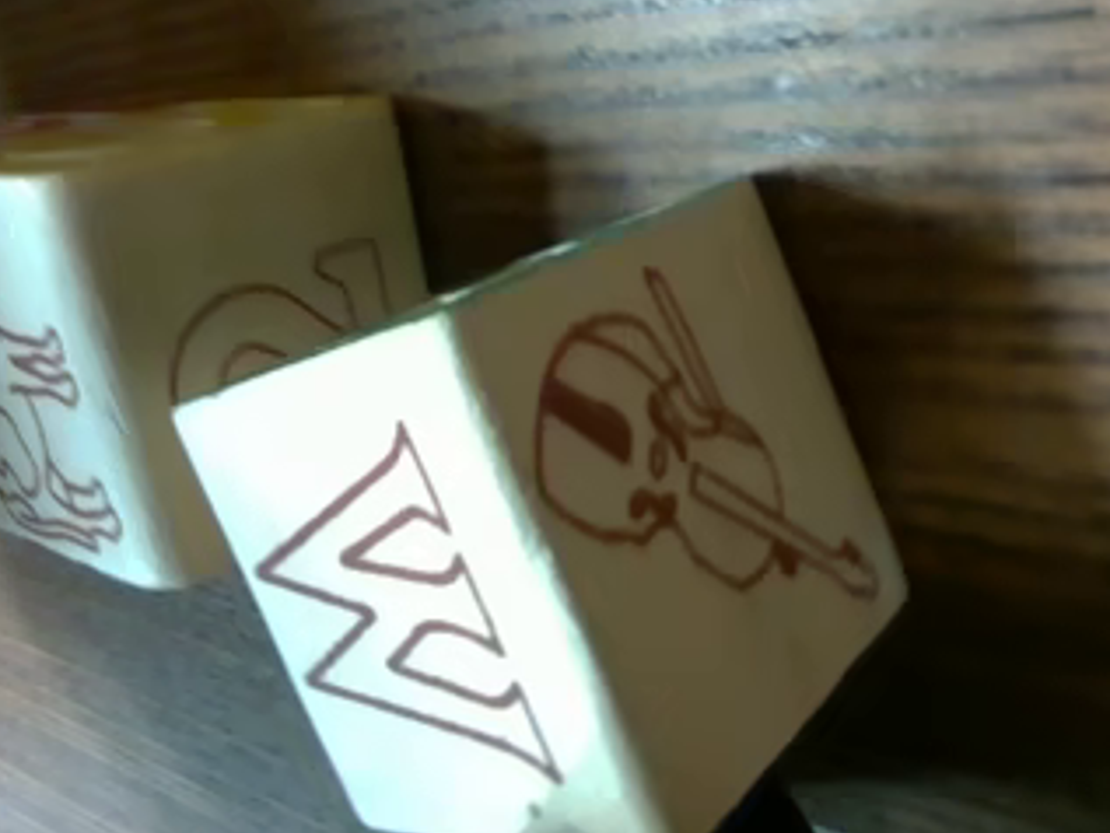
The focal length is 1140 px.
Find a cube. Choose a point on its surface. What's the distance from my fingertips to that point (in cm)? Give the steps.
Where the fingertips would meet: at (666, 722), depth ≈ 9.5 cm
Cube: at (551, 519), depth ≈ 5.7 cm
Ahead = object depth - fingertip depth = 5.7 - 9.5 = -3.8 cm
Right of the fingertips ≈ -0.6 cm
Down from the fingertips ≈ -2.4 cm
Straight-line distance = sqrt(ahead^2 + right^2 + down^2) = sqrt((-3.8)^2 + (-0.6)^2 + (-2.4)^2) = 4.5 cm
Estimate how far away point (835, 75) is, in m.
0.070
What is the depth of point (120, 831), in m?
0.193
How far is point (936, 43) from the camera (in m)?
0.066
